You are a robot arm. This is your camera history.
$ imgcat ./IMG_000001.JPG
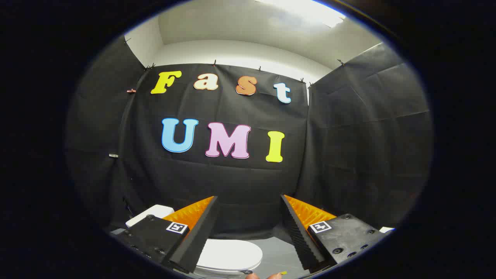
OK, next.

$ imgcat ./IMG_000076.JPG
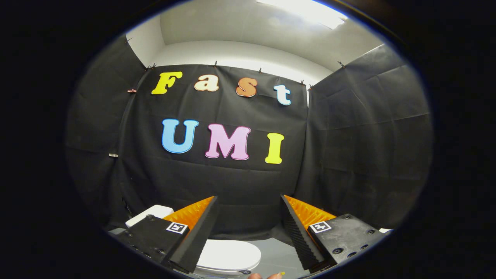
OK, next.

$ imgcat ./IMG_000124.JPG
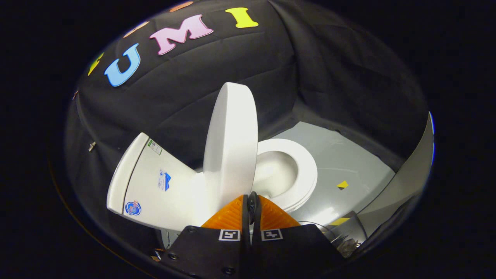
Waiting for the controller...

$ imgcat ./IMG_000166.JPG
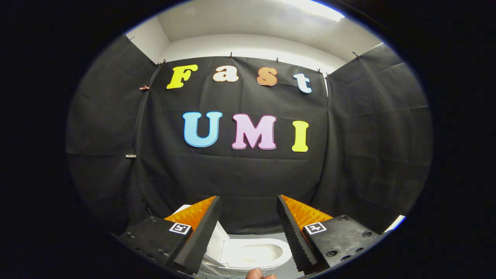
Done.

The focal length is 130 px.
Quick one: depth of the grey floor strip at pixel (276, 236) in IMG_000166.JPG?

Approximately 924 mm.

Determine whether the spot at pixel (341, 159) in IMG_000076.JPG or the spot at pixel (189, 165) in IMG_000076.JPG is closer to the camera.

The nearer one is the spot at pixel (341, 159) in IMG_000076.JPG.

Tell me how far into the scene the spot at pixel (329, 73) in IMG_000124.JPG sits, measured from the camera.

About 595 mm from the camera.

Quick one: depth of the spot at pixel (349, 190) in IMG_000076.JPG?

The depth is 614 mm.

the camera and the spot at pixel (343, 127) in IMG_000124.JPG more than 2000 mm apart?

no

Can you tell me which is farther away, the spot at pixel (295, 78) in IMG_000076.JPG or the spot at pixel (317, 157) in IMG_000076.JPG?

The spot at pixel (295, 78) in IMG_000076.JPG lies farther out.

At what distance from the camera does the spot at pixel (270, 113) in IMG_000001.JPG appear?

The depth is 1126 mm.

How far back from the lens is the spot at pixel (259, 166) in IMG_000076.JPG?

I'd estimate 1046 mm.

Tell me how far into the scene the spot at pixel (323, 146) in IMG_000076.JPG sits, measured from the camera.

Looks like 976 mm.

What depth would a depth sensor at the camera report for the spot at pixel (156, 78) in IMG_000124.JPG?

Its depth is about 465 mm.

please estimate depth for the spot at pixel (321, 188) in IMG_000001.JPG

It's roughly 884 mm from the lens.

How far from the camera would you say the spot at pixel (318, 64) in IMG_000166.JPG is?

Estimated at 1175 mm.

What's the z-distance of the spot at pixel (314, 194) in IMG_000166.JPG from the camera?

Somewhere near 1072 mm.

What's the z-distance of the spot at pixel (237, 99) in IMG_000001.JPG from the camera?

1054 mm, roughly.

